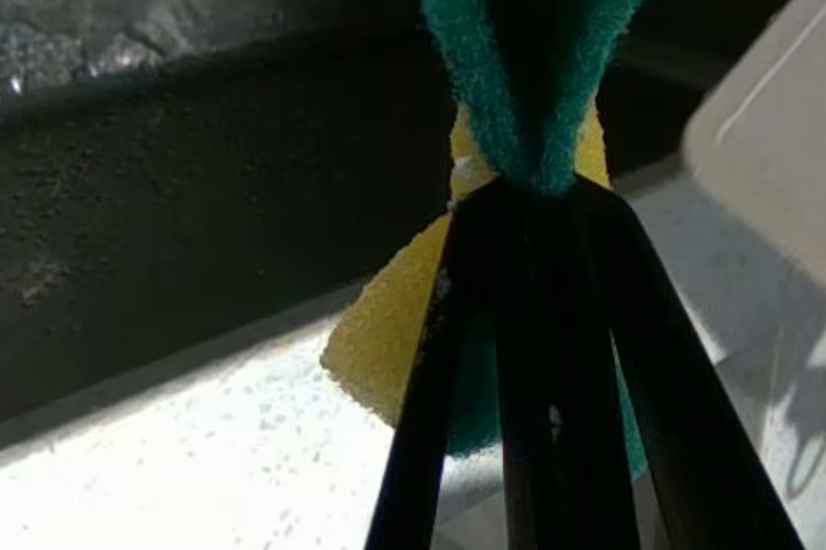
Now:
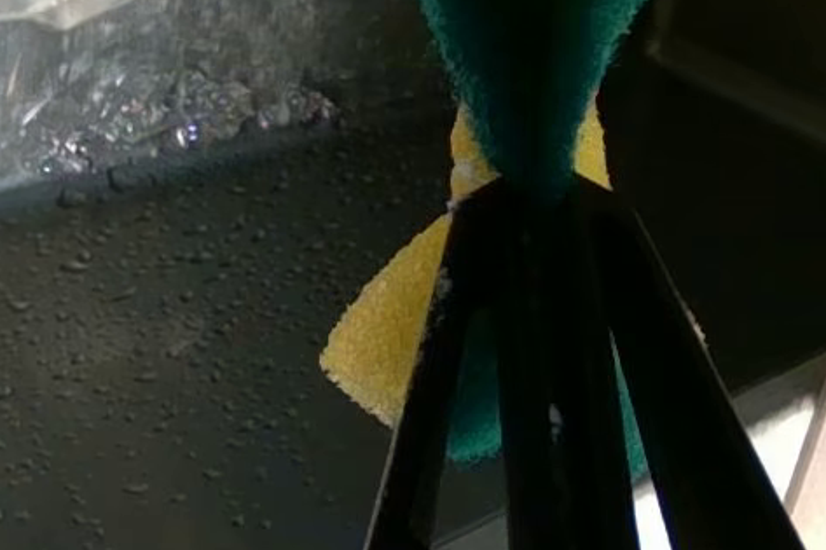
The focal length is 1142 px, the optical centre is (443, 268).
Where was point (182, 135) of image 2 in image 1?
[17, 82]
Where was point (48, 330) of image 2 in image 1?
out of view
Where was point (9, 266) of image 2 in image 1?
out of view
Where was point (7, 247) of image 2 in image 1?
out of view
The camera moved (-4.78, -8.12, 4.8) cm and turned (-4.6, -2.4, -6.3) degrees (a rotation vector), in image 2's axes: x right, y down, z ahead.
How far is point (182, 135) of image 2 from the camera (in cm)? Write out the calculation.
Same point in image 1: (17, 82)
Lens distortion: small
With the camera's turn undone = (17, 82) rotated by (4.6, 2.4, 6.3) degrees = (91, -54)
Shift in y = -54 - 135 = -189 px
Pixels from centre = -54 - 268 = -322 px
Depth = (focal length * move down - pixels from centre * move ahead) / shift = (1142 * (-8.12) - (-322) * 4.8) / (-189) = (-9273.04 - (-1545.6)) / (-189) = -7727.44 / (-189) = 40.9 cm
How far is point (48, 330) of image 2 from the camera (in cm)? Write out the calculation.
Same point in image 1: out of view, so can't triangulate
Depth by eye: about 33.5 cm
